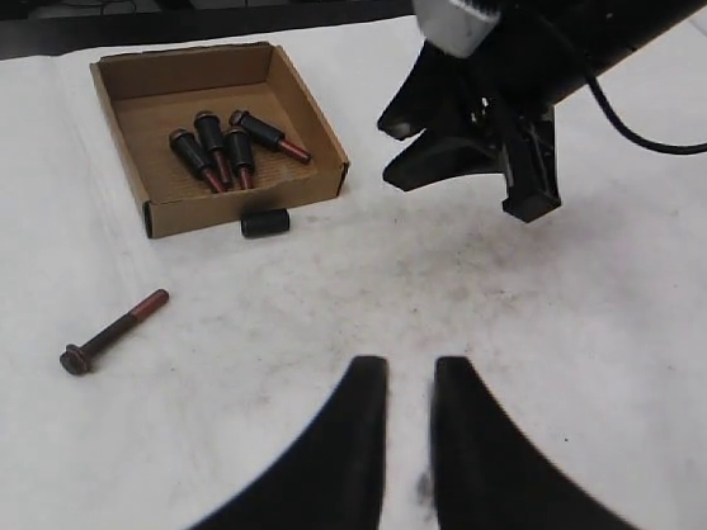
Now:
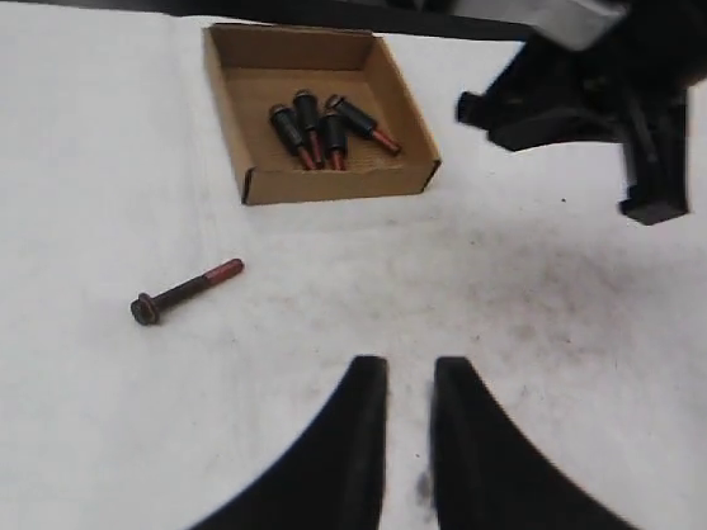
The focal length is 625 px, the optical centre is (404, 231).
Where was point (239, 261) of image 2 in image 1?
[163, 292]
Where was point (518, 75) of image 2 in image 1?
moved
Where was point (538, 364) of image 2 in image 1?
[477, 321]
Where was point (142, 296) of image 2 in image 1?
[70, 347]
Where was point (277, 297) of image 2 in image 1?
[209, 317]
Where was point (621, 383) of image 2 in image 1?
[558, 320]
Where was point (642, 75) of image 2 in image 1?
moved
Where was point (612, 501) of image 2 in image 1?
[567, 431]
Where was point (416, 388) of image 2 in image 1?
hidden
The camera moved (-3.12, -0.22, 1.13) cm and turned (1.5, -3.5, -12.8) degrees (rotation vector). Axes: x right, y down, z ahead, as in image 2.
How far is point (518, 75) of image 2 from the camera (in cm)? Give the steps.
Match in image 1: it moved, so can't triangulate
Depth ≈ 31.3 cm
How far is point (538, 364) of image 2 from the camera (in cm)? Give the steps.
Match in image 1: (477, 321)
Lens distortion: small
Without the rotation = (477, 321) rotated by (-1.5, 3.5, 12.8) degrees = (492, 357)
Shift in x = 492 − 538 = -46 px
Pixels from centre = 492 − 404 = 88 px
Depth = (focal length × move right − pixels from centre × move ahead) ÷ shift = (625 × (-3.12) − 88 × 1.13) ÷ (-46) = (-1950 − 99.44) ÷ (-46) = -2049.44 ÷ (-46) = 44.6 cm
